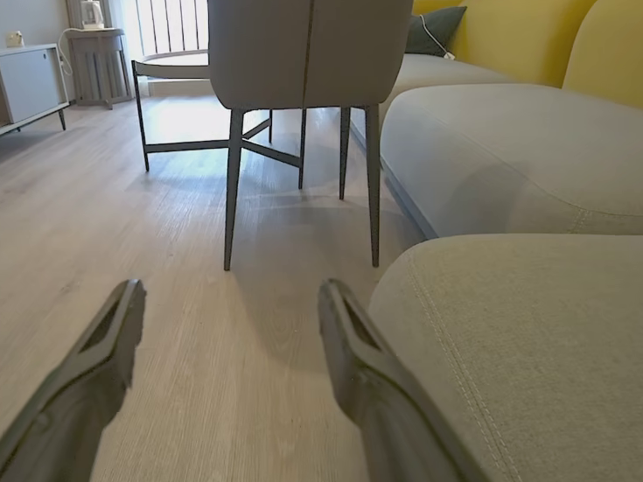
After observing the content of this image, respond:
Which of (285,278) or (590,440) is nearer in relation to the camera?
(590,440)

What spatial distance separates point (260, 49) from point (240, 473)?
780 millimetres

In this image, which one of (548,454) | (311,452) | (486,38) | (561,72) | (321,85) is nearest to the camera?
(548,454)

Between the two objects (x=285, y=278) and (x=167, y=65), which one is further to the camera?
(x=167, y=65)

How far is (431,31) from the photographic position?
2.55 meters

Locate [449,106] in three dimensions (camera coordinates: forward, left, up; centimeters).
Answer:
(127.4, -34.3, 37.3)

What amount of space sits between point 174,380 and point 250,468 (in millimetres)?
226

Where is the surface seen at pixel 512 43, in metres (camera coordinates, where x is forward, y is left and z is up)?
(2.063, -0.822, 0.873)

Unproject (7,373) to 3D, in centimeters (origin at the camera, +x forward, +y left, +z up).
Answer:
(75.0, 61.2, -26.7)

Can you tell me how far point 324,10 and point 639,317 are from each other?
71.8cm

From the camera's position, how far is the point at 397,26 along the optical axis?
0.92 m

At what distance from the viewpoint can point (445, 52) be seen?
2.60 m

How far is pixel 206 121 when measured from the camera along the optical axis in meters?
2.78

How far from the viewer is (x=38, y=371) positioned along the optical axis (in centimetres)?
76.4

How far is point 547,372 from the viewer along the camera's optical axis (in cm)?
35.3

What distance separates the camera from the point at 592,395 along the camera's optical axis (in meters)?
0.33

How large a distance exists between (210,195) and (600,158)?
46.02 inches

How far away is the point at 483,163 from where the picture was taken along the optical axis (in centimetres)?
94.5

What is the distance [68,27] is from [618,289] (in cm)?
416.9

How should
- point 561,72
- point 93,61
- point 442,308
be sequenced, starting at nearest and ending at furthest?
point 442,308, point 561,72, point 93,61

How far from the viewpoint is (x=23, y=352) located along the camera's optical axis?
0.80 metres

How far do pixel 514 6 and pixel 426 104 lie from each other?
1.08 m

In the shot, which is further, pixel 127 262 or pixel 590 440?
pixel 127 262
